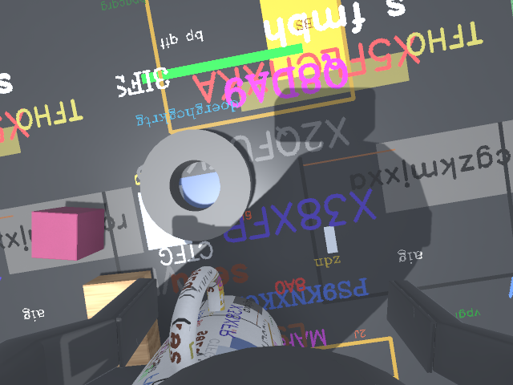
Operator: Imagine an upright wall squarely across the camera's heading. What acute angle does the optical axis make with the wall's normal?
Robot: 86 degrees.
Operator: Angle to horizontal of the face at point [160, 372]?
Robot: 88 degrees.
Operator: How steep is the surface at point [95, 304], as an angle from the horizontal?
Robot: 0 degrees.
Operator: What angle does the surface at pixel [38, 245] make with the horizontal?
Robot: 0 degrees.
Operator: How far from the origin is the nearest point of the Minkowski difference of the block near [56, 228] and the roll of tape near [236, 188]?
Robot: 3.6 cm.
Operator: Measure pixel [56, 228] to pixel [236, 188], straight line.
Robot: 11.1 cm.
